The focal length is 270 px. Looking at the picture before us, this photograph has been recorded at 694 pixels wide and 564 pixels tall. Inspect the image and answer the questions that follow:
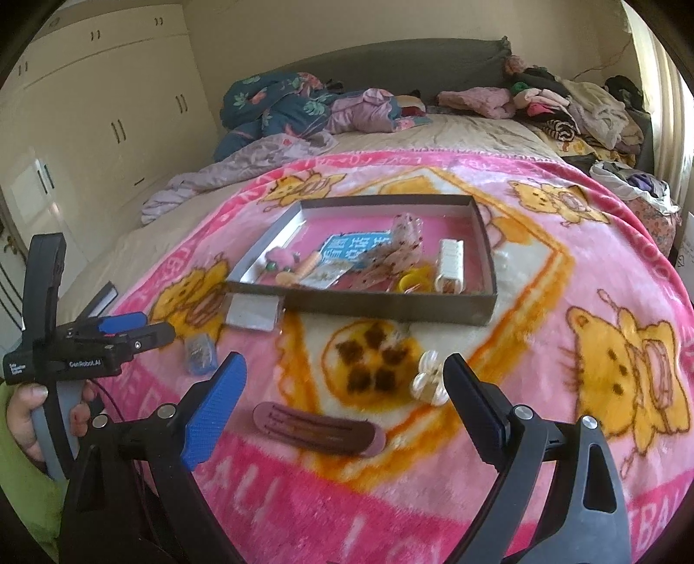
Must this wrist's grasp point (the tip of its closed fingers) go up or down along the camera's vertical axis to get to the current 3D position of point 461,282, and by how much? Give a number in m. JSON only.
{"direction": "up", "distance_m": 0.039}

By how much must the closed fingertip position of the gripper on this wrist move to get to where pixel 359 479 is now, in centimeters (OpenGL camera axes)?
(1.0, -10.8, -3.2)

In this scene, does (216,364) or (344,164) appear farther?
(344,164)

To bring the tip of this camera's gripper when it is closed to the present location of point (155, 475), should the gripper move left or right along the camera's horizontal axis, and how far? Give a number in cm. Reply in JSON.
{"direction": "left", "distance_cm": 5.0}

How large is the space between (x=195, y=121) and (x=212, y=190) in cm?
203.1

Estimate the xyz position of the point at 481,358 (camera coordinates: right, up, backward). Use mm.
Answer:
(121, -64, -208)

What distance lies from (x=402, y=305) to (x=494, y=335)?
0.095 m

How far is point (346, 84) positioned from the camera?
5.327ft

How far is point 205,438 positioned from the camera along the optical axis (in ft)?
0.227

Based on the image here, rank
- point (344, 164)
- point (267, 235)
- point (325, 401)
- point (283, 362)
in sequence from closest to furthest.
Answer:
1. point (325, 401)
2. point (283, 362)
3. point (267, 235)
4. point (344, 164)

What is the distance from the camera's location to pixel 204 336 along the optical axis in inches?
10.72

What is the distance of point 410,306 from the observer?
0.242m

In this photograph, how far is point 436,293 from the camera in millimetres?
246

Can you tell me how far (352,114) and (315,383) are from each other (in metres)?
1.322

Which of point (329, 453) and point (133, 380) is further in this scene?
point (133, 380)

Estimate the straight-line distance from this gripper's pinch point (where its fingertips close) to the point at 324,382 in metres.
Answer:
0.114

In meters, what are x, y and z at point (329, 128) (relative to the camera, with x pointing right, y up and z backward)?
(-0.076, 0.809, -1.206)

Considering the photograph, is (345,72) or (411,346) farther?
(345,72)

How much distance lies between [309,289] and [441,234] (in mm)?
210

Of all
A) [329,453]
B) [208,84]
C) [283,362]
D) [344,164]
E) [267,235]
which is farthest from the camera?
[208,84]

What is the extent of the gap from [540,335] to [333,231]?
1.076 ft

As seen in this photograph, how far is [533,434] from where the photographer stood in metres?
0.054

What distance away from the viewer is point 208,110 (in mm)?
2189

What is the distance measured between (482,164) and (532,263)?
0.416 meters

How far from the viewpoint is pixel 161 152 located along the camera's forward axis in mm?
1814

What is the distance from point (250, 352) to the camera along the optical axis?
10.56 inches

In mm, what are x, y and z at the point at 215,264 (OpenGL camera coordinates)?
(-218, 35, -415)
